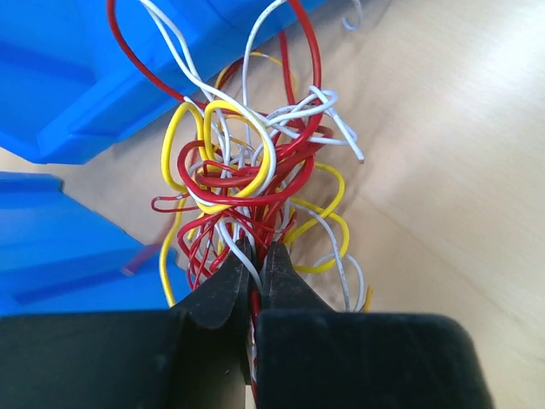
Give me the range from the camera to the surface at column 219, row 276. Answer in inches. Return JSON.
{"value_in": 4.0}
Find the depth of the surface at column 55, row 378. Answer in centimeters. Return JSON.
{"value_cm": 3.0}
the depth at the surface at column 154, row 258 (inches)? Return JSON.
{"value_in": 8.4}
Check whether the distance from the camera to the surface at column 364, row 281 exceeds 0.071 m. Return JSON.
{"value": true}
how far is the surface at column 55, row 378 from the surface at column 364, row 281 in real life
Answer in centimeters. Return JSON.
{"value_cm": 15.7}
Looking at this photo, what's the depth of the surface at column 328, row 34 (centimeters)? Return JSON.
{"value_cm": 17.2}
